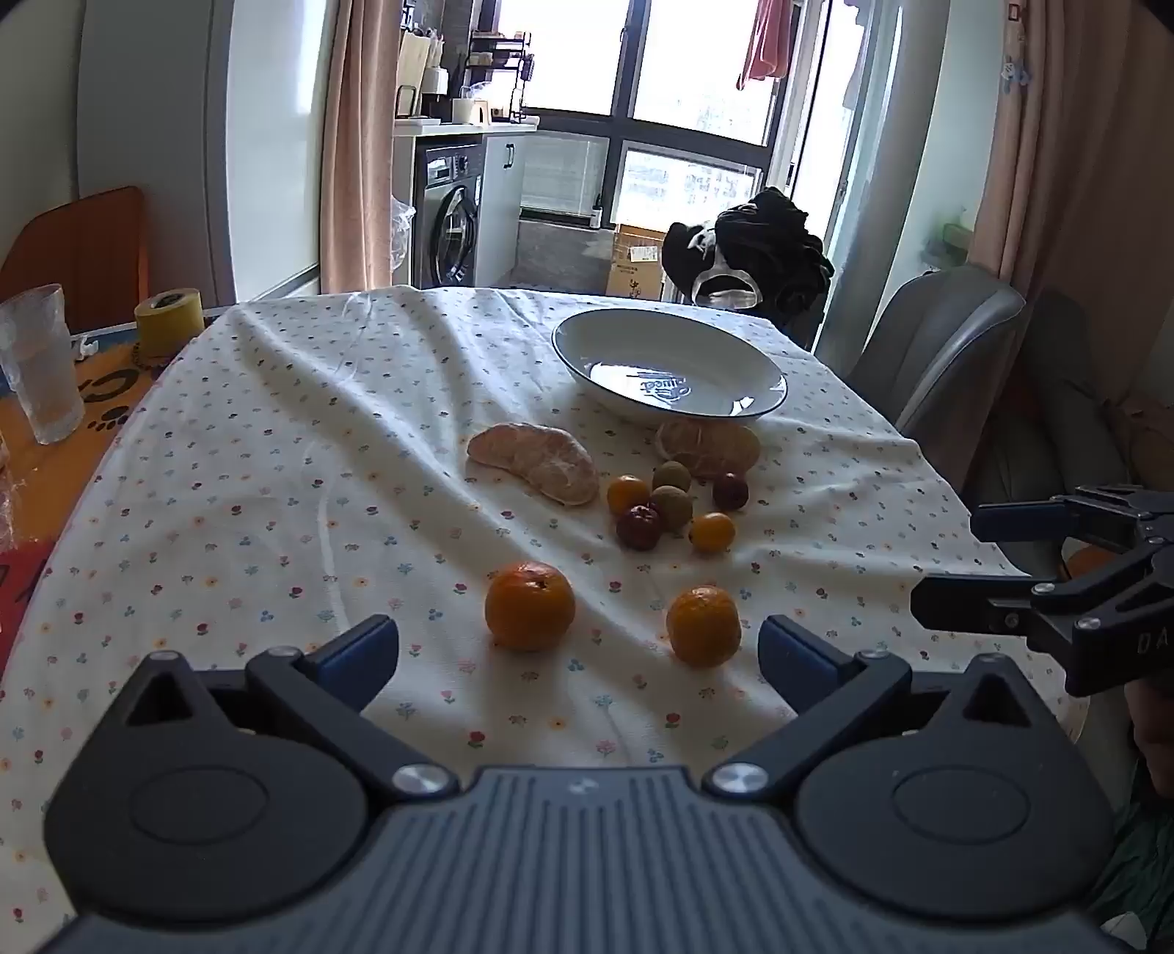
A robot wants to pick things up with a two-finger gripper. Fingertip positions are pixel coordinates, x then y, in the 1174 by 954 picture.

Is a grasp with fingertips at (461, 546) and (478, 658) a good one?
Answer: No

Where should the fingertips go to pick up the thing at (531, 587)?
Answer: [[456, 649], [600, 609]]

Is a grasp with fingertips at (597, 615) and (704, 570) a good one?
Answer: No

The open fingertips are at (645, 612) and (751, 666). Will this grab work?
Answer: Yes

